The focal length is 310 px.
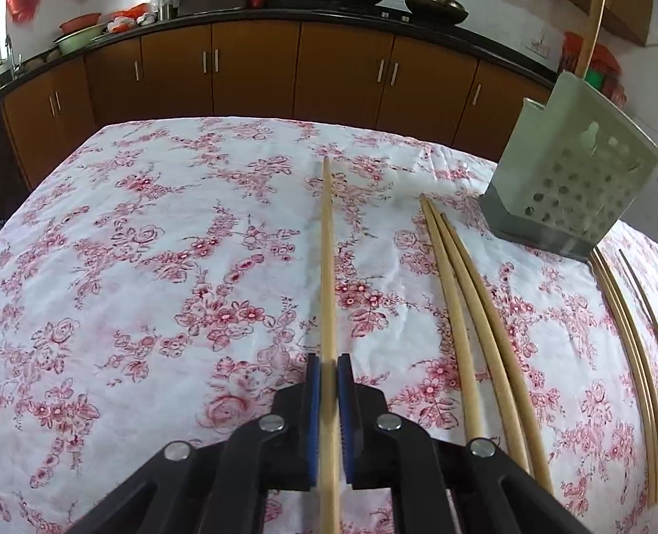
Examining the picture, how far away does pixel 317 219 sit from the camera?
0.19 metres

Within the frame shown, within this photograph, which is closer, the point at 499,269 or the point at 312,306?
the point at 312,306

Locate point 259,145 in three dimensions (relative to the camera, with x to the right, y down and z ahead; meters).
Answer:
(-0.063, -0.112, 0.257)

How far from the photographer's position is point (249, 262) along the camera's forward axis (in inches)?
6.41

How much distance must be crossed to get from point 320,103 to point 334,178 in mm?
1170

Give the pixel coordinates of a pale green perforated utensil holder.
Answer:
(574,184)

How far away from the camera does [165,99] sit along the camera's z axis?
45.39 inches

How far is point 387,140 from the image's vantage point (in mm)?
297

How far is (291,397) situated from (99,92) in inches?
71.67

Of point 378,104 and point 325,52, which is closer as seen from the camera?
point 325,52

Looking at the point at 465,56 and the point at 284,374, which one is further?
the point at 465,56

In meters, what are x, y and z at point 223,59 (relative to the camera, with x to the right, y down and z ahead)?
(-0.443, -0.904, 1.034)

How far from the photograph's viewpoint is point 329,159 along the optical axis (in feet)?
0.82

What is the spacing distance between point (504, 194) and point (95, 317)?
0.931ft

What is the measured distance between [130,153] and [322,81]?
1130 millimetres

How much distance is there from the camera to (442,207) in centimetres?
22.7

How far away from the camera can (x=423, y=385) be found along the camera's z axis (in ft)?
0.42

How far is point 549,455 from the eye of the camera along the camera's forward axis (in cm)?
10.3

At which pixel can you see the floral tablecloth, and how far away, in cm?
(129,289), 13.9 cm
